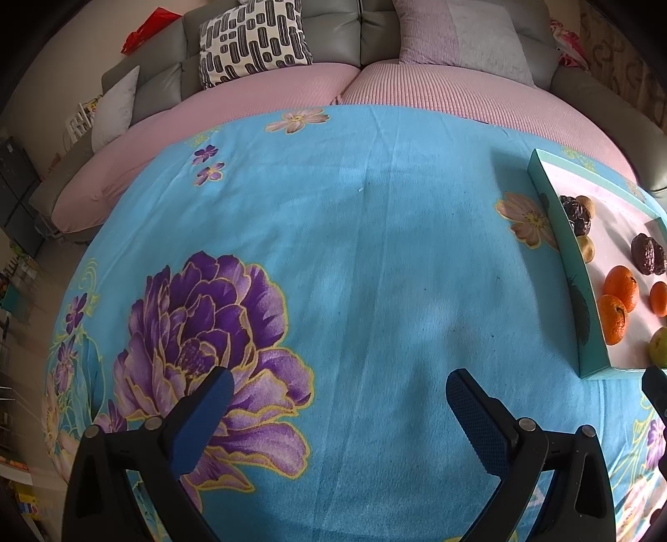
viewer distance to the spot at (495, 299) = 142 millimetres
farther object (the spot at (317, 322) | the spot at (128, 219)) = The spot at (128, 219)
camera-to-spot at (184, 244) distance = 197 millimetres
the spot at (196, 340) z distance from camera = 151 millimetres
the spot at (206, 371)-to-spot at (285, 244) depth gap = 42 millimetres
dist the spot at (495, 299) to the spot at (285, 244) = 150 millimetres
